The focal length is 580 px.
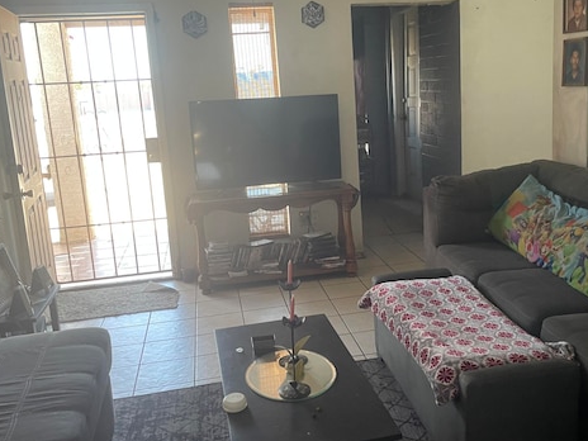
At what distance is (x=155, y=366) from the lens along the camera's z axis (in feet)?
10.6

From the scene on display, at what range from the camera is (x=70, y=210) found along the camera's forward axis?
580 cm

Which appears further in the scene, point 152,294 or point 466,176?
point 152,294

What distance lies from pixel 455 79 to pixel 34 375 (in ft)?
12.7

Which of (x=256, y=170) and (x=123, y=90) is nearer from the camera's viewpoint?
(x=256, y=170)

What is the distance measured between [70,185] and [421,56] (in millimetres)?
3597

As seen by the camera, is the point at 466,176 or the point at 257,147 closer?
the point at 466,176

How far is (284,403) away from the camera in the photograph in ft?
6.44

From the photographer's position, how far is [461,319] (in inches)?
95.2

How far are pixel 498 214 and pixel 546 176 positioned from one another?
0.40 metres

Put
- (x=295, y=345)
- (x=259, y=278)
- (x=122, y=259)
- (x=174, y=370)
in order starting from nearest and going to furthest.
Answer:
1. (x=295, y=345)
2. (x=174, y=370)
3. (x=259, y=278)
4. (x=122, y=259)

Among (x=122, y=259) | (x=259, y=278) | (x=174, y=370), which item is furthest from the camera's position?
(x=122, y=259)

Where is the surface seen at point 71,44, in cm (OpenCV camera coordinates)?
(-208, -165, 554)

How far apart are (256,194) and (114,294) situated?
1.28 metres

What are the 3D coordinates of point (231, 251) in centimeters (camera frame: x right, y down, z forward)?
(-46, 23, 438)

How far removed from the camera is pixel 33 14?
164 inches

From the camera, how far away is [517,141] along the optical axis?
189 inches

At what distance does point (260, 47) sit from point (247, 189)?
3.64 feet

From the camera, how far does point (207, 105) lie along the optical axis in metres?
4.25

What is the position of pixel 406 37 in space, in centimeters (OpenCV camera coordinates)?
(118, -193, 601)

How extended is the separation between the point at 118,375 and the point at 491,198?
234cm

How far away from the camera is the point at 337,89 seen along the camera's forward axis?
4.57 metres

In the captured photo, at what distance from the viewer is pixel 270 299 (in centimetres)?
408
